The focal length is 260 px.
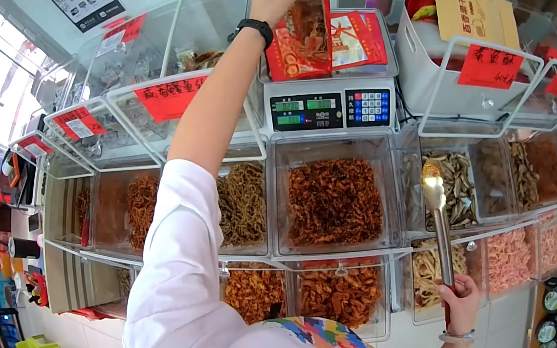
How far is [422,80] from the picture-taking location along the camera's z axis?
1.581 ft

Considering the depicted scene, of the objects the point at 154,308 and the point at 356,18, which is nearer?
the point at 154,308

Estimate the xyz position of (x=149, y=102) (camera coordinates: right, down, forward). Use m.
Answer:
(-0.250, -0.133, 0.436)

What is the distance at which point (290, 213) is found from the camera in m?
0.68

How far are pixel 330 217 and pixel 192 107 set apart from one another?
499 mm

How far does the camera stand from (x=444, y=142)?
711mm

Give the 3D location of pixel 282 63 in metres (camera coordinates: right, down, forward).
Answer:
(0.005, -0.260, 0.573)

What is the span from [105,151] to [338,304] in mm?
924

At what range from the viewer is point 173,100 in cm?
44.1

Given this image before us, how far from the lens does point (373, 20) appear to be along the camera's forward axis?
0.56 metres

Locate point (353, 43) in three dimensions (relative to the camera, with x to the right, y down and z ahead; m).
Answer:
(0.180, -0.325, 0.560)

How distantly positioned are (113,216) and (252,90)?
2.099 ft

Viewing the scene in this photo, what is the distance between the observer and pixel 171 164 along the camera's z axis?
29.0cm

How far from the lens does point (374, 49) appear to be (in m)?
0.54

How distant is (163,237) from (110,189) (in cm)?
78.2

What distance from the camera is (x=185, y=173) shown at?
0.926 ft

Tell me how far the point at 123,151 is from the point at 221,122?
0.61m

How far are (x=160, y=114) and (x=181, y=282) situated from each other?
1.210 feet

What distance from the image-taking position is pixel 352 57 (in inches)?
21.60
